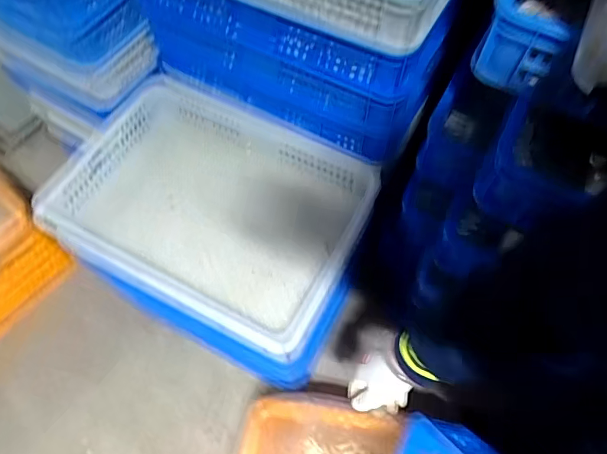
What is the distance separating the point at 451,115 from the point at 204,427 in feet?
3.43

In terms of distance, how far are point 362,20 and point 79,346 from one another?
48.45 inches

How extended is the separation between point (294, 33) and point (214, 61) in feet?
0.85

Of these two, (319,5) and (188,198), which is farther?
(188,198)

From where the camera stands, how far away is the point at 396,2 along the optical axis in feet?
1.93

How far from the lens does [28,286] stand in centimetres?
133.3

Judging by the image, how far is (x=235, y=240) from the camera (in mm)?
959

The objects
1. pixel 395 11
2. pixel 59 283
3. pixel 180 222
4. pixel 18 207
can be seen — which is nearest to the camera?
pixel 395 11

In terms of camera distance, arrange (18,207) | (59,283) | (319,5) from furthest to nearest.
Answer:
(59,283), (18,207), (319,5)

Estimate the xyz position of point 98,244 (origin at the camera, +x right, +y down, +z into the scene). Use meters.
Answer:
(-0.394, 0.033, 0.868)

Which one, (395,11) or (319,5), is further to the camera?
(319,5)

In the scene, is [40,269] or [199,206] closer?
[199,206]

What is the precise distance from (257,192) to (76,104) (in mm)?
520

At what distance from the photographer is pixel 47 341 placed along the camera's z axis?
1.37 m

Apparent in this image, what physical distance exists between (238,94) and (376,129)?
1.052 ft

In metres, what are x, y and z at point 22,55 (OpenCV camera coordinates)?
(-0.637, -0.388, 1.021)

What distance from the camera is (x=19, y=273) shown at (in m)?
1.31

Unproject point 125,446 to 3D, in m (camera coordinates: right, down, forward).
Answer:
(-0.485, 0.599, 1.228)

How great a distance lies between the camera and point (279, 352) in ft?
2.64

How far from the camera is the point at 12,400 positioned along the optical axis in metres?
1.33

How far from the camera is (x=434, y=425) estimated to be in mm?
762

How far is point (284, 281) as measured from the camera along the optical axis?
913mm

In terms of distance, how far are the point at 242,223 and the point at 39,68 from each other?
583 millimetres
